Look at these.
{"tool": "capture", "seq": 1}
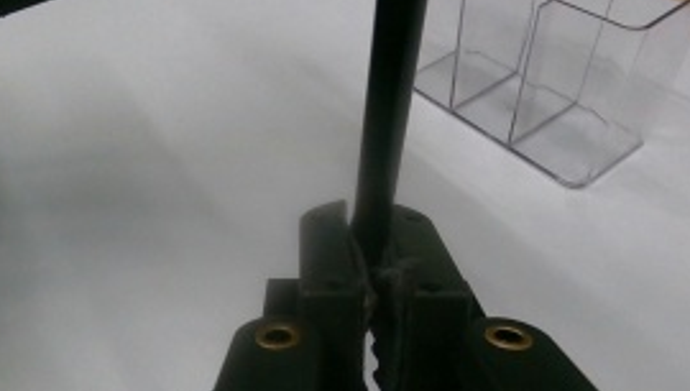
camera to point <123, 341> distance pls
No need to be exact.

approximately 230 mm

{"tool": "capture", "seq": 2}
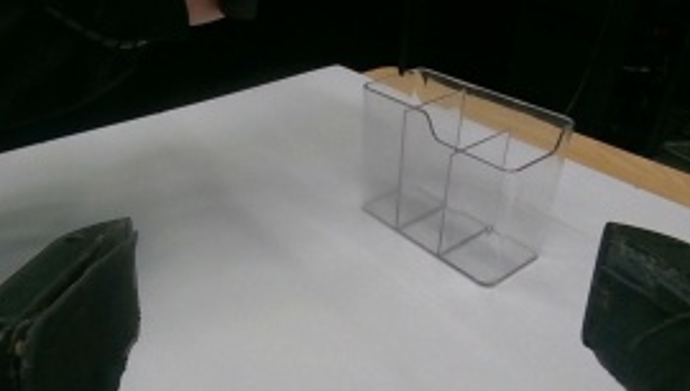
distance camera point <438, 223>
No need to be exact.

approximately 376 mm

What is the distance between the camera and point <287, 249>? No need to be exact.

approximately 397 mm

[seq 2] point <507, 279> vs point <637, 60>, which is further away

point <637, 60>

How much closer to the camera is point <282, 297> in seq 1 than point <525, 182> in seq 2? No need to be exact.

243 mm

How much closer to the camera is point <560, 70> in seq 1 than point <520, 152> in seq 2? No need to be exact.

117 mm

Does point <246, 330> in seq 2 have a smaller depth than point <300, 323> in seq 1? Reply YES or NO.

NO

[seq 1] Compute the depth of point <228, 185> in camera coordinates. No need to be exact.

approximately 294 mm

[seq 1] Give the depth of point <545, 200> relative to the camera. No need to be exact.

approximately 276 mm

